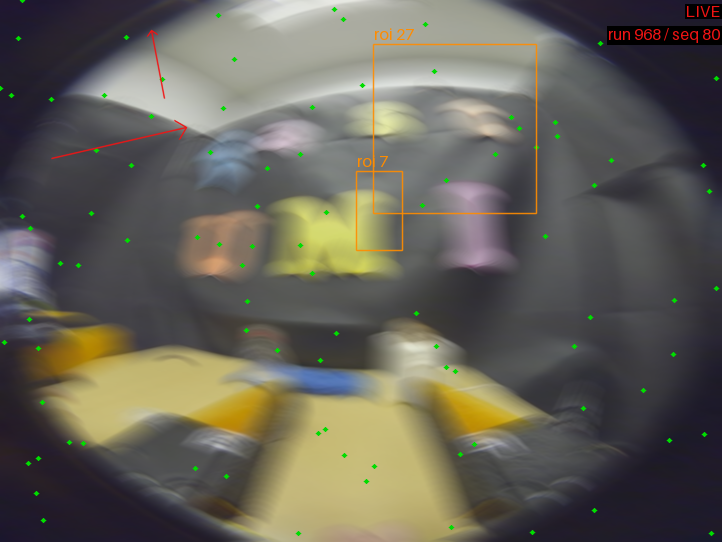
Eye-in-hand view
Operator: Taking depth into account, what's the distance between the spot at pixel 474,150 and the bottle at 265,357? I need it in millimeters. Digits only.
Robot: 962
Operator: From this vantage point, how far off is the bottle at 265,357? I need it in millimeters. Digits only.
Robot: 350
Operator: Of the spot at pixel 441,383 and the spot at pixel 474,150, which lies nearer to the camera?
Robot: spot at pixel 441,383
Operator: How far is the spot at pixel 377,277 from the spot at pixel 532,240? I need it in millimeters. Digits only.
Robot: 508
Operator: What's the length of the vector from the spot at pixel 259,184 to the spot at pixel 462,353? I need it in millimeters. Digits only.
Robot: 1090
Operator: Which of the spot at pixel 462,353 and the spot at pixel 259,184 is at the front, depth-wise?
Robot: spot at pixel 462,353
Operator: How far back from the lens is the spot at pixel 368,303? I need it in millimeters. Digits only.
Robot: 707
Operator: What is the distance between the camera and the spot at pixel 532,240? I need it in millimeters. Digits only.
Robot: 603
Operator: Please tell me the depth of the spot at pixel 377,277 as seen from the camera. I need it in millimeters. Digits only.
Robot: 715
